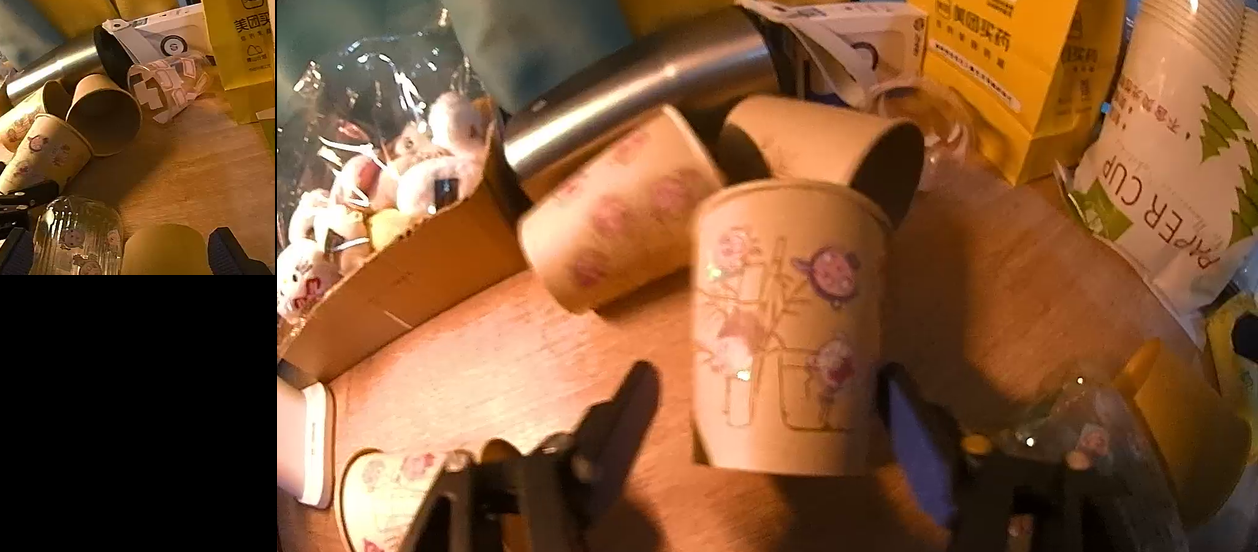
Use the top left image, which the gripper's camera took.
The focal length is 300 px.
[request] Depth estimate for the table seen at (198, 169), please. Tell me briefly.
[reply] Seen from the camera, the table seen at (198, 169) lies at a depth of 253 millimeters.
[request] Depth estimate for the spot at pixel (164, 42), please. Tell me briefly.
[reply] Seen from the camera, the spot at pixel (164, 42) lies at a depth of 347 millimeters.
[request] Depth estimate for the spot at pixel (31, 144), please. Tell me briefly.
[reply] Seen from the camera, the spot at pixel (31, 144) lies at a depth of 252 millimeters.
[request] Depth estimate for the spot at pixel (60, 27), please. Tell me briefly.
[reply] Seen from the camera, the spot at pixel (60, 27) lies at a depth of 378 millimeters.
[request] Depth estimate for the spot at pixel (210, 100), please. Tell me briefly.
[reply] Seen from the camera, the spot at pixel (210, 100) lies at a depth of 316 millimeters.
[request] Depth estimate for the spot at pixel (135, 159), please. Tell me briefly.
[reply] Seen from the camera, the spot at pixel (135, 159) lies at a depth of 288 millimeters.
